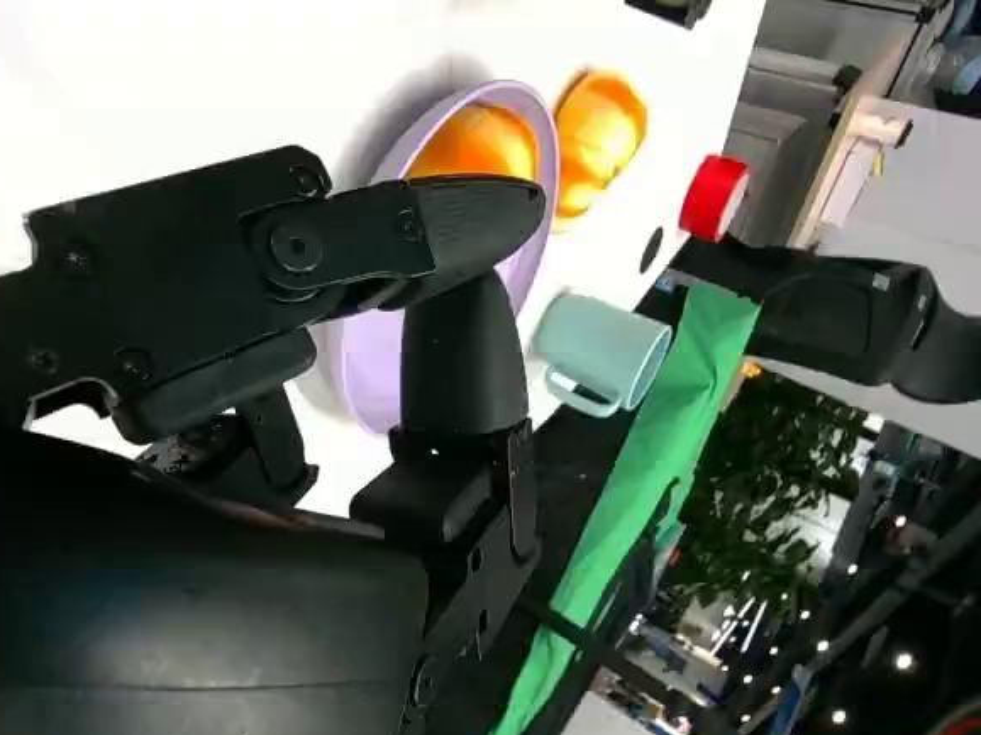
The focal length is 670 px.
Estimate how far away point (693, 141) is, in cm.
71.0
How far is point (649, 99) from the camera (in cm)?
54.5
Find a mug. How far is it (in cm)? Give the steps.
Location: (602, 353)
Opposite edges: (533, 335), (652, 379)
Size in pixels = √((652 − 533)² + (379 − 335)²) = 127 px
Physical size ≈ 11.3 cm
Depth = focal length × physical size / size in pixels = 670 × 11.3 / 127 = 59.6 cm
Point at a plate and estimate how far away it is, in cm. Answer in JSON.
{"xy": [363, 356], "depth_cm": 34.8}
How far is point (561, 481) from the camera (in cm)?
98.6
